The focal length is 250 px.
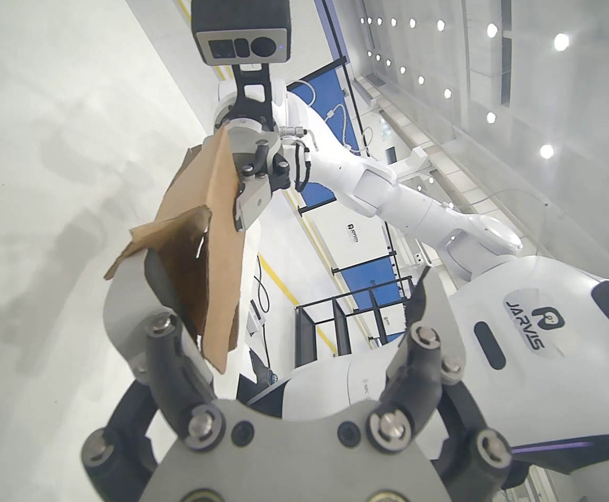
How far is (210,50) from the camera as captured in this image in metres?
0.17

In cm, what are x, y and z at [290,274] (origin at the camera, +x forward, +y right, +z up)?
(257.2, -14.0, -23.9)

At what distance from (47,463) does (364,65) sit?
7433 mm

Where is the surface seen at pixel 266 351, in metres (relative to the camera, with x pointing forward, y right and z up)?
(1.672, -0.260, -0.684)

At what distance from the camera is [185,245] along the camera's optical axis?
117mm

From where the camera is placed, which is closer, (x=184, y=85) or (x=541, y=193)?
(x=184, y=85)

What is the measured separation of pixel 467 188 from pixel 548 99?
200.8 cm

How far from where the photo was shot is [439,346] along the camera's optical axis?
0.260ft

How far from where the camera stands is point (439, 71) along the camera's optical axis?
183.50 inches

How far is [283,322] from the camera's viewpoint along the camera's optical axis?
2070mm

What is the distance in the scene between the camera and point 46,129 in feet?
0.79

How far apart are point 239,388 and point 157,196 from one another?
2.084 feet

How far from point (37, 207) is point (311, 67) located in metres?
2.92

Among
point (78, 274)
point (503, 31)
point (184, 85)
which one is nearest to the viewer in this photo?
point (78, 274)

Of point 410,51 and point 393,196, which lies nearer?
point 393,196

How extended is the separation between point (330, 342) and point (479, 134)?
455.2cm

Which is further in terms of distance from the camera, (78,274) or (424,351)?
(78,274)

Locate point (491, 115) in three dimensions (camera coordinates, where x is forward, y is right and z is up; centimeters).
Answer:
(403.3, 307.5, 223.9)

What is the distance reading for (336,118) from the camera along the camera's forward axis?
109.68 inches

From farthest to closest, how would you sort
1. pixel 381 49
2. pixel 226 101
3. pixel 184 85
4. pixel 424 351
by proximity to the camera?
pixel 381 49 > pixel 184 85 > pixel 226 101 > pixel 424 351

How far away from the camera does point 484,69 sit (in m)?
3.76

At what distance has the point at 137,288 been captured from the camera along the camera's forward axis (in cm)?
8.4

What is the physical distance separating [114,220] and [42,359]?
0.17 metres
